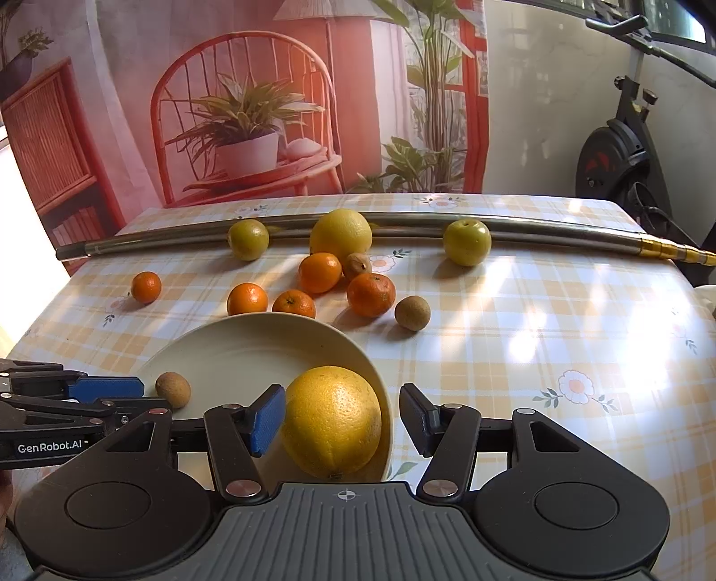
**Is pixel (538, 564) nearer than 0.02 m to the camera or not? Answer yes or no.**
no

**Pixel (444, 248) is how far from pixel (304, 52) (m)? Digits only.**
0.570

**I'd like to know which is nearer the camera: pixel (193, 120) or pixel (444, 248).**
pixel (444, 248)

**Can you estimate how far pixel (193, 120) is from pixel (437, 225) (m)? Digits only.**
0.550

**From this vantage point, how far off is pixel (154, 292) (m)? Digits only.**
0.328

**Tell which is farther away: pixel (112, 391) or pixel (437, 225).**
pixel (437, 225)

